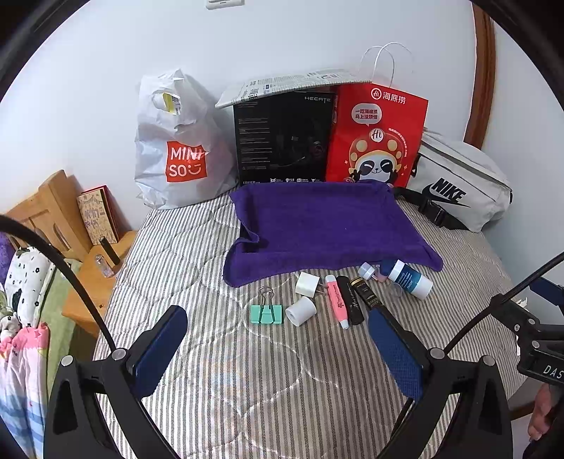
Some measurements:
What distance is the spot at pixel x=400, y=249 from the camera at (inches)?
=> 12.8 inches.
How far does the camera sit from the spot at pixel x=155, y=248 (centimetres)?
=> 37.7 centimetres.
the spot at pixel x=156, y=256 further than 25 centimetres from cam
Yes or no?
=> Yes.
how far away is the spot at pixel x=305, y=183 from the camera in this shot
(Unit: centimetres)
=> 46.1 centimetres.
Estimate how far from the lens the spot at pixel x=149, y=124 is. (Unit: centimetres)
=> 30.0 centimetres.
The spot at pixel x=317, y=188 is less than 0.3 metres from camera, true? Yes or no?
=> No.
